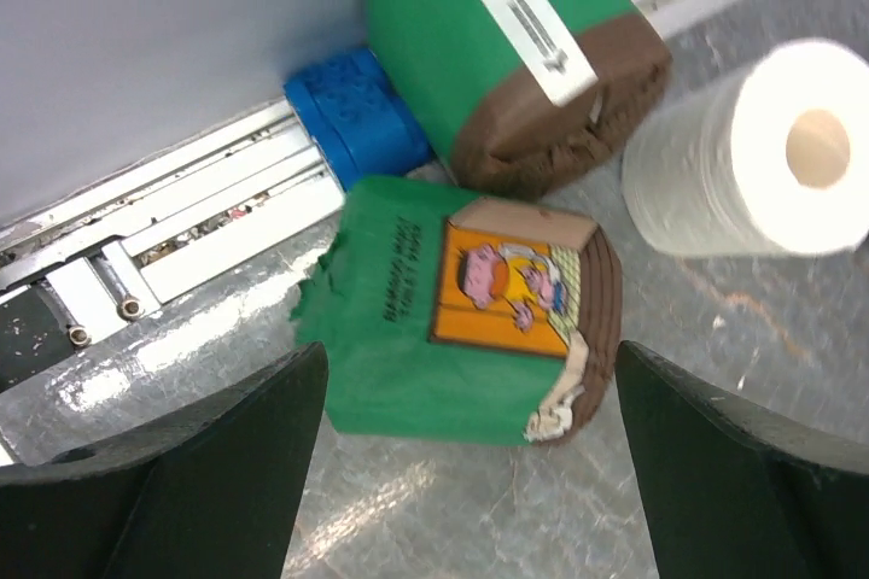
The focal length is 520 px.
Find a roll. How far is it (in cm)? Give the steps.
Location: (762, 163)
Edge pixels: (759, 62), (762, 254)
Span in the image = sqrt((762 - 759)^2 + (254 - 62)^2) = 192 px
Physical span: about 9.1 cm
Distance = focal length * physical span / span in the image = 520 * 9.1 / 192 = 24.6 cm
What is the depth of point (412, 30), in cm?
22.6
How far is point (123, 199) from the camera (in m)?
0.281
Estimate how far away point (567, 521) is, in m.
0.334
